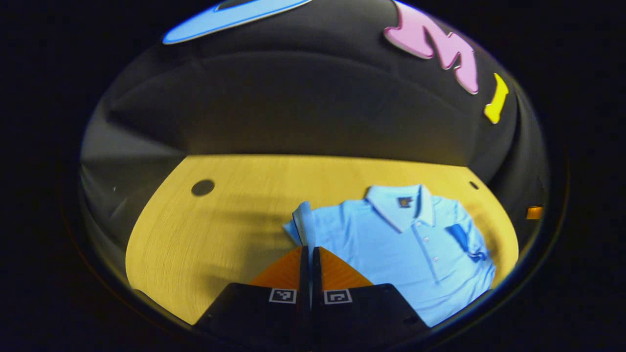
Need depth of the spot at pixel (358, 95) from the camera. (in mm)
227 millimetres.
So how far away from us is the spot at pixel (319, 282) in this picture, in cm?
7.8 centimetres.
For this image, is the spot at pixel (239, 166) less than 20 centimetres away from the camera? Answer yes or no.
No.
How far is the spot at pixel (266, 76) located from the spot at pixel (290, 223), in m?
0.263 metres.
